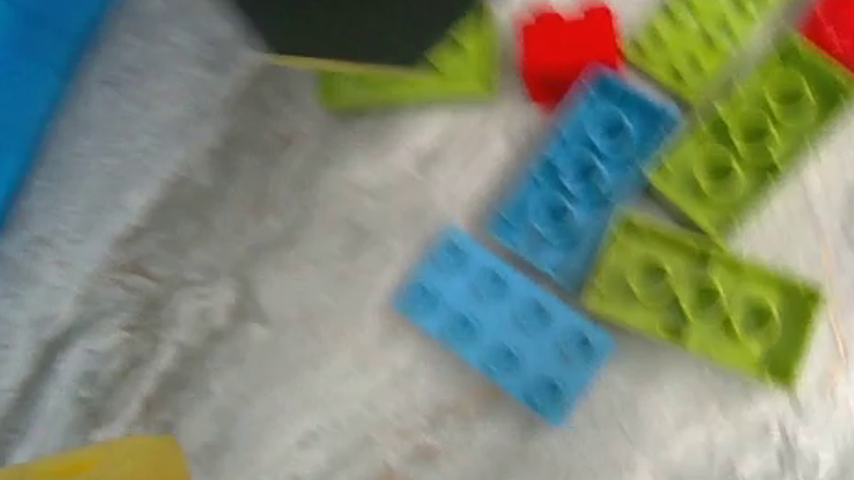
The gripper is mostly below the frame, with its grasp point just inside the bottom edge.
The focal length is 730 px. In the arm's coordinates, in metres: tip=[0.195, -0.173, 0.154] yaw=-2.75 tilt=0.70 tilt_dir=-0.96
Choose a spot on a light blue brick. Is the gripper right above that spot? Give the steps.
Light blue brick: pixel (503, 322)
Where the gripper would land: (618, 420)
Gap right in the picture ≈ -0.032 m
Gap up in the picture ≈ 0.030 m
Picture right, in the arm's axes = (cos(yaw), sin(yaw)) = (cos(-2.75), sin(-2.75)) = (-0.924, -0.382)
Picture up, in the arm's axes = (-sin(yaw), cos(yaw)) = (0.382, -0.924)
Move = gap right · picture right + gap up · picture up = -0.032 · (-0.924, -0.382) + 0.030 · (0.382, -0.924) = (0.041, -0.015) m
Target = tip + move = (0.195, -0.173) + (0.041, -0.015) = (0.236, -0.188) m
Distance to move = √(0.041² + (-0.015)²) = 0.044 m
Lined up (within 0.02 m)? 0.044 ≥ 0.02, so no
